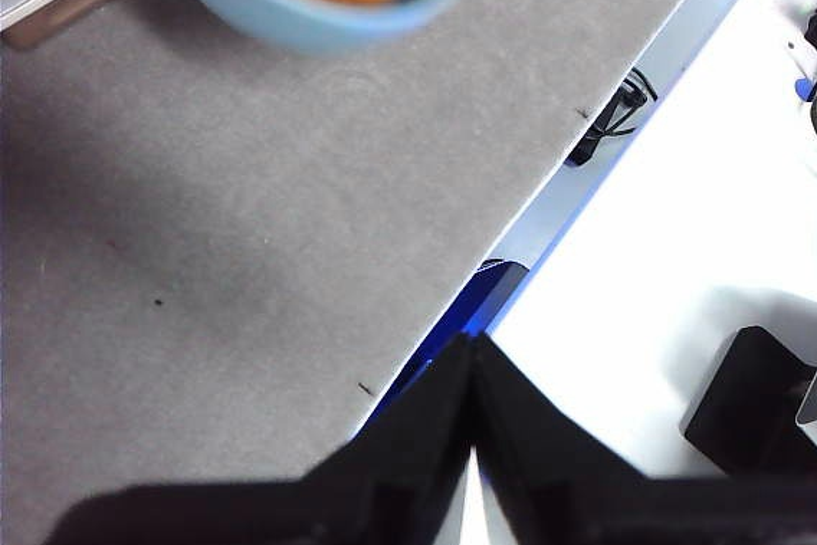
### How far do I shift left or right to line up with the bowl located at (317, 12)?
Left by 58 mm

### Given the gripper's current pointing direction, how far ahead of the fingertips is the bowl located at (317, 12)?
152 mm

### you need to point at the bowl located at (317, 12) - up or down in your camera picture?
Up

